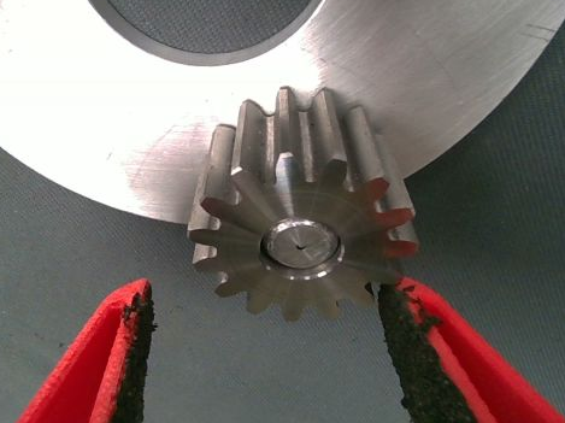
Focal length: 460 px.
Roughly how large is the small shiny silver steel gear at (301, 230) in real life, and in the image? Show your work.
True size ≈ 4.7 cm
Opposite edges: (252, 102), (335, 316)
Size in pixels = √((335 - 252)² + (316 - 102)²) = 230 px
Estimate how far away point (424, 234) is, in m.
0.123
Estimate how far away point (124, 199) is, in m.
0.113
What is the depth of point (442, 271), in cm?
13.1
